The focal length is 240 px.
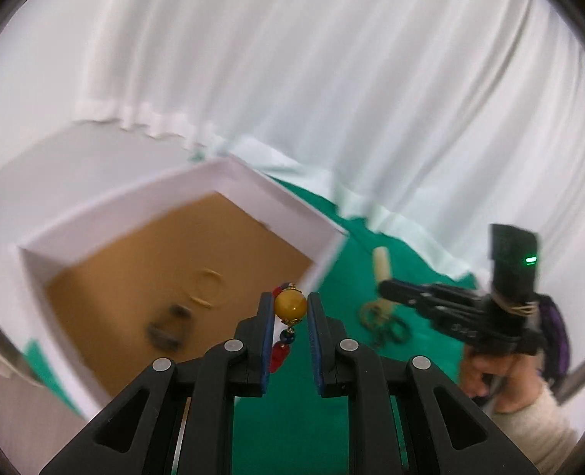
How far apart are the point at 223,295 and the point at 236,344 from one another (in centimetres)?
29.6

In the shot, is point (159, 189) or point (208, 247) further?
point (208, 247)

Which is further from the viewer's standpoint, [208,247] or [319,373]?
[208,247]

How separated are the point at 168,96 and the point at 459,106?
0.865 metres

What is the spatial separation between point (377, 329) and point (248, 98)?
2.070ft

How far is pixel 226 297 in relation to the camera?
35.7cm

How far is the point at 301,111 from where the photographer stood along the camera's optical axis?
1.955 feet

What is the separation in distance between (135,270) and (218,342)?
0.170m

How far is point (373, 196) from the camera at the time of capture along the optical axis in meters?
0.709

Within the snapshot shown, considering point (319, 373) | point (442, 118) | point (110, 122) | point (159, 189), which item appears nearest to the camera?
point (319, 373)

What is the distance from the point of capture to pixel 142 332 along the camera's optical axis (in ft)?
0.821

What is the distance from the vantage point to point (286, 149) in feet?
2.165

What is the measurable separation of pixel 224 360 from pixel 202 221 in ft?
1.371

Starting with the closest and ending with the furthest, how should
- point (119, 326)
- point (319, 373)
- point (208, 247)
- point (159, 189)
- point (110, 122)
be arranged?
point (319, 373) < point (119, 326) < point (159, 189) < point (208, 247) < point (110, 122)

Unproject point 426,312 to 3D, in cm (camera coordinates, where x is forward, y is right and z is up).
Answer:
(18.3, 12.2, -6.7)

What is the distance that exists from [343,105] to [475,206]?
0.547 m

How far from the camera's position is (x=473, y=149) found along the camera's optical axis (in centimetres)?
55.3

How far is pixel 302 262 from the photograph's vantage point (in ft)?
1.628

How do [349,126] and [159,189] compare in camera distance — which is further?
[349,126]

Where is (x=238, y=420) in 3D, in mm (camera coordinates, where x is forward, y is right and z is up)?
(226, -67, -227)

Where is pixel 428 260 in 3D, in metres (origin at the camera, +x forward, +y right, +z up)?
(0.765, 0.497, -0.081)

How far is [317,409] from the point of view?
27.4 centimetres

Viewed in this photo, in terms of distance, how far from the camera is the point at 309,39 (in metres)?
0.462
